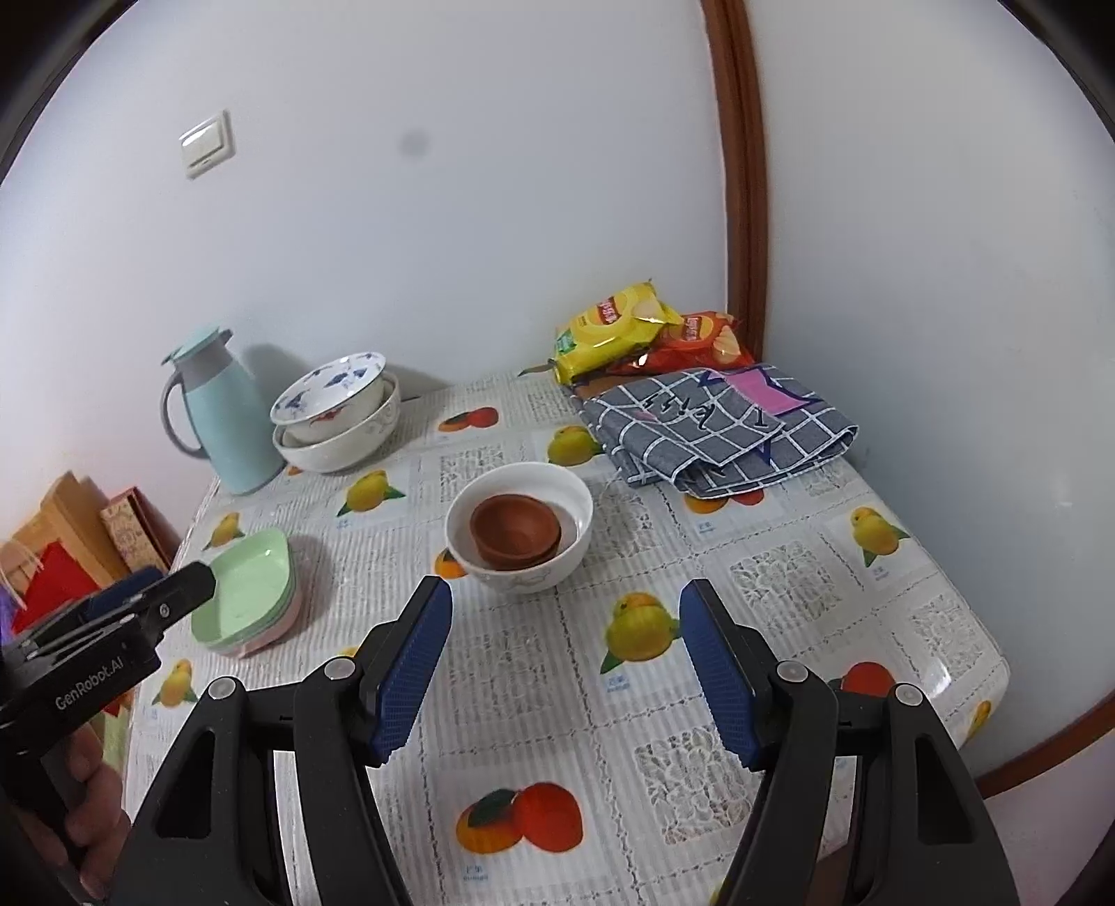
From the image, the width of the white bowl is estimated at 0.119 metres.
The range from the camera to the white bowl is 0.363 metres.
